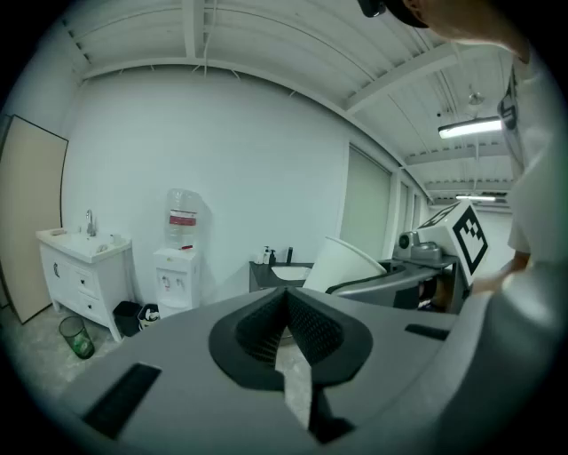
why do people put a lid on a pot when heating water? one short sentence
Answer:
It traps heat so the water boils sooner.
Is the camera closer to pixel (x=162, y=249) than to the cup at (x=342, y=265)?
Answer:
No.
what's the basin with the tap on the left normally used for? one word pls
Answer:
Washing
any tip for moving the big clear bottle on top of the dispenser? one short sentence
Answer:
Lift it with both hands and tip it upright quickly so it doesn't spill.
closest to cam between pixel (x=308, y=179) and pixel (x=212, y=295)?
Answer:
Pixel (x=212, y=295) is in front.
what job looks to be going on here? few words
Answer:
Recording a handheld gripper demo
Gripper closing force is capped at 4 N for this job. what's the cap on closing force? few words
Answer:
4 N
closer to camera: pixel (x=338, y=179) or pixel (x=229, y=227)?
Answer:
Pixel (x=229, y=227) is nearer the lens.
